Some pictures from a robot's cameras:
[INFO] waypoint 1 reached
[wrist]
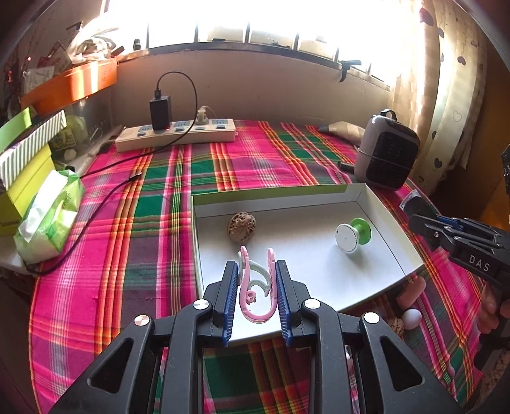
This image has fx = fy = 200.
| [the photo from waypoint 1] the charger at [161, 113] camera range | 31.4 cm |
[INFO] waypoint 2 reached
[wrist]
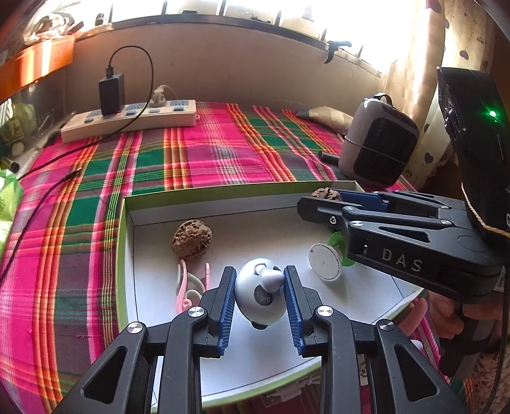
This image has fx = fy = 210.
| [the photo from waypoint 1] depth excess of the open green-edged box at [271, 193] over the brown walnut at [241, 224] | 3.8 cm |
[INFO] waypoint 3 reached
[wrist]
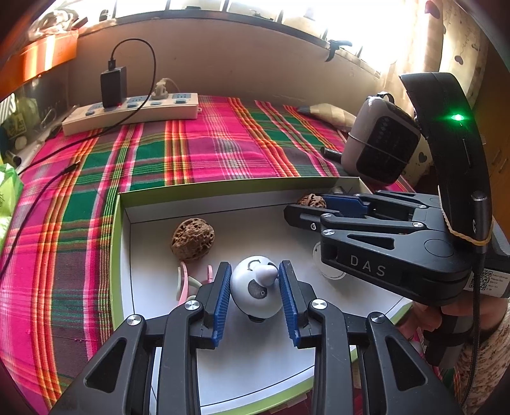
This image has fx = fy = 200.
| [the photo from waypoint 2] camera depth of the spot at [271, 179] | 24.7 cm |
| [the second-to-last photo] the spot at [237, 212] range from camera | 19.3 cm |
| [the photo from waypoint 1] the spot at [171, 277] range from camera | 16.7 cm |
